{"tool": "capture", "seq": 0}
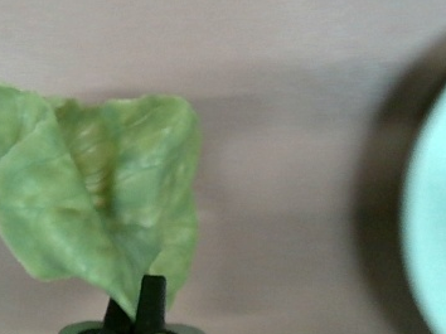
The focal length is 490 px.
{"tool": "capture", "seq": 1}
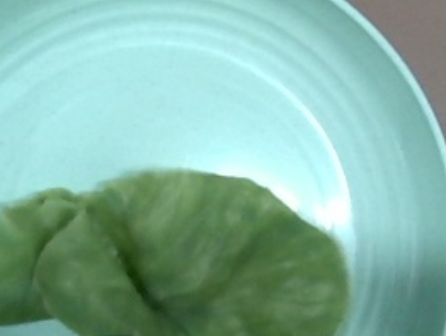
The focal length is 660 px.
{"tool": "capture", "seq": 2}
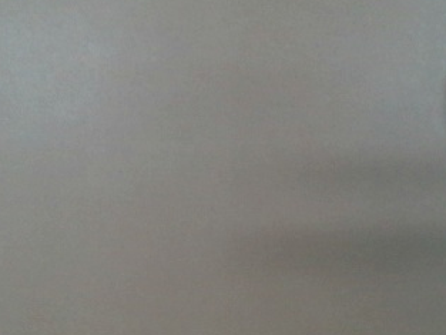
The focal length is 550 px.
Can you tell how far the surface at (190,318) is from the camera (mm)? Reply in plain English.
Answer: Around 591 millimetres.
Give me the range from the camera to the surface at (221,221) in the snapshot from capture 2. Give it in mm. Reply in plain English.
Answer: Somewhere near 583 millimetres.
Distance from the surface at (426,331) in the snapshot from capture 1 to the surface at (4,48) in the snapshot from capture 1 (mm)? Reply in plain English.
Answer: Just about 174 millimetres.
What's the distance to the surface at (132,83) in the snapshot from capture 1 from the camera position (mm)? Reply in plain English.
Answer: It's roughly 226 millimetres from the lens.
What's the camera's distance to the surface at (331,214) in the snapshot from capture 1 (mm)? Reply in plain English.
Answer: That's 244 millimetres.
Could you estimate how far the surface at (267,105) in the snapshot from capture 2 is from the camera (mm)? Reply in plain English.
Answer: I'd say 574 millimetres.
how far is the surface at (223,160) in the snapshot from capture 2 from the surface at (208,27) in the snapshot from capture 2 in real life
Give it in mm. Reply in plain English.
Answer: About 136 millimetres apart.
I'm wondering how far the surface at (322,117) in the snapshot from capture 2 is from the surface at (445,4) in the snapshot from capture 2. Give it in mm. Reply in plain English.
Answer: Around 170 millimetres, point to point.
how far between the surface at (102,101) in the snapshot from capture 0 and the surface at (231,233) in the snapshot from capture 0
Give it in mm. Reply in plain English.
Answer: It comes to 88 millimetres.
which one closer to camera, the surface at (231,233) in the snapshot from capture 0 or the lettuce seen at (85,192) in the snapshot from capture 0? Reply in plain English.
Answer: That would be the lettuce seen at (85,192) in the snapshot from capture 0.
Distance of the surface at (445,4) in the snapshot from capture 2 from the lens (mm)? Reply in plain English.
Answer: It's roughly 576 millimetres from the lens.
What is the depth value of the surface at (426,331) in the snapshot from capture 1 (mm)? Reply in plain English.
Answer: Around 237 millimetres.
